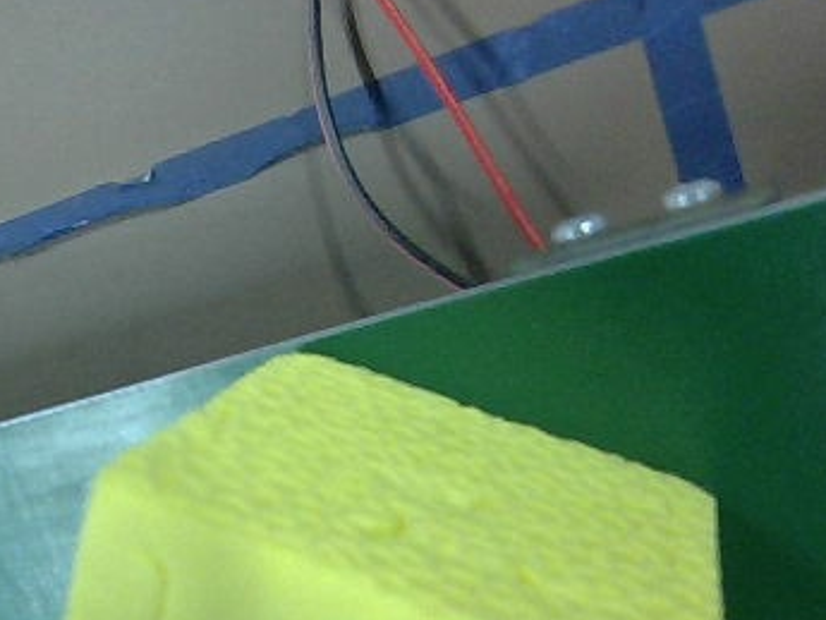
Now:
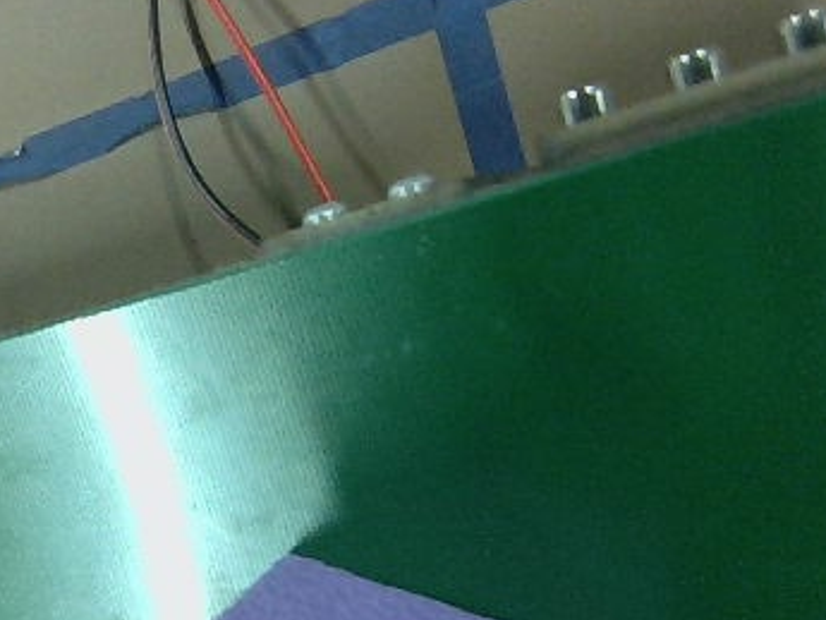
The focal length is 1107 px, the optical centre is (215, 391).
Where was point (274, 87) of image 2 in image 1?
[457, 101]
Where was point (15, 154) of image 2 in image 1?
[144, 180]
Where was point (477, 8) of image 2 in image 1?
[691, 15]
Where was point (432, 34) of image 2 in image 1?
[636, 44]
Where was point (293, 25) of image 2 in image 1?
[471, 36]
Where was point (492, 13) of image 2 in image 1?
[708, 20]
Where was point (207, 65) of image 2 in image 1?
[368, 81]
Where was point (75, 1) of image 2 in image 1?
[218, 13]
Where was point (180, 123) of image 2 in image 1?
[344, 141]
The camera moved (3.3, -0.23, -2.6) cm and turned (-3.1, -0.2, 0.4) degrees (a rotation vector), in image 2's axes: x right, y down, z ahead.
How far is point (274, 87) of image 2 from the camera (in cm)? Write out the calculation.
Same point in image 1: (457, 101)
Lens distortion: small
Corrected for the turn = (457, 101) rotated by (3.1, 0.2, -0.4) degrees = (463, 34)
Shift in x = 463 - 274 = 189 px
Pixels from centre = 463 - 215 = 248 px
Depth = (focal length * move right - pixels from centre * move ahead) / shift = (1107 * 3.3 - 248 * (-2.6)) / 189 = (3653.1 - (-644.8)) / 189 = 4297.9 / 189 = 22.7 cm
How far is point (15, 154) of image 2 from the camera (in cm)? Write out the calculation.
Same point in image 1: (144, 180)
Lens distortion: small
Corrected for the turn = (144, 180) rotated by (3.1, 0.2, -0.4) degrees = (145, 118)
Shift in x = 145 - 15 = 130 px
Pixels from centre = 145 - 215 = -70 px
Depth = (focal length * move right - pixels from centre * move ahead) / shift = (1107 * 3.3 - (-70) * (-2.6)) / 130 = (3653.1 - 182) / 130 = 3471.1 / 130 = 26.7 cm
